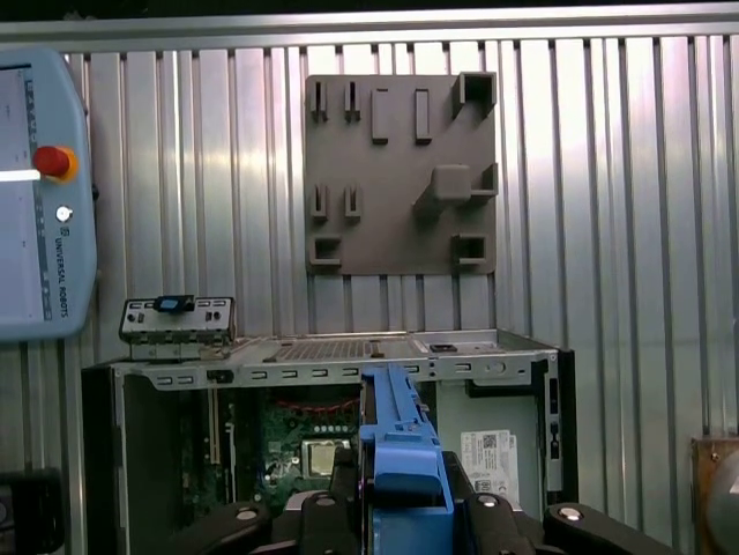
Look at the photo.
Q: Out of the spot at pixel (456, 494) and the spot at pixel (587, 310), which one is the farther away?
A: the spot at pixel (587, 310)
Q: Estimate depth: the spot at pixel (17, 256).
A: about 18.0 inches
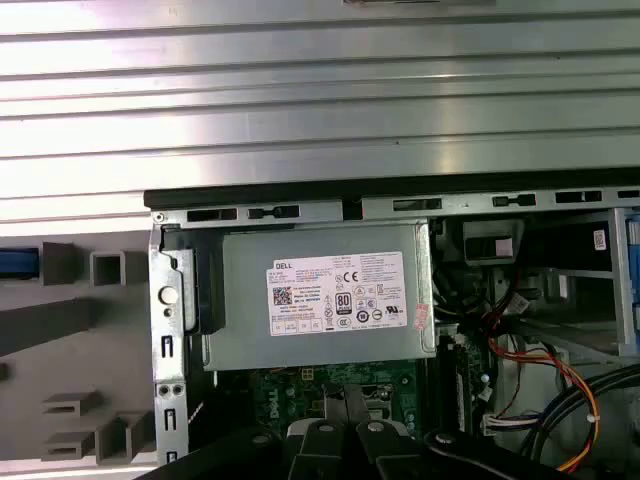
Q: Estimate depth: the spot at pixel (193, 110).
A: about 15.1 inches
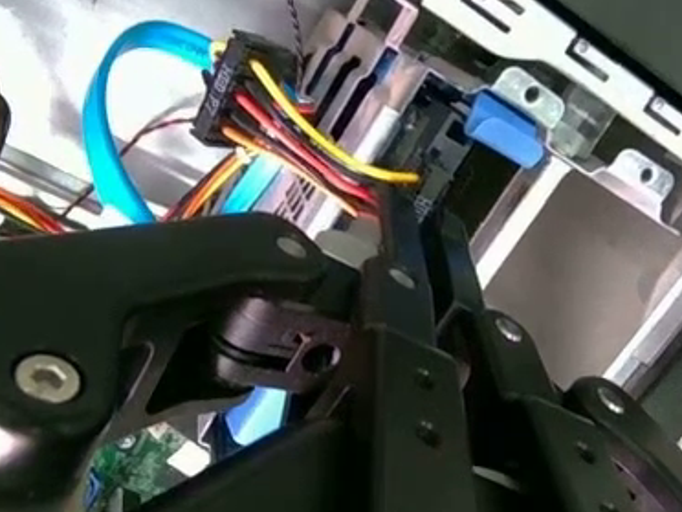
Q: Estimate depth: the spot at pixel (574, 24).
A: about 5.4 inches
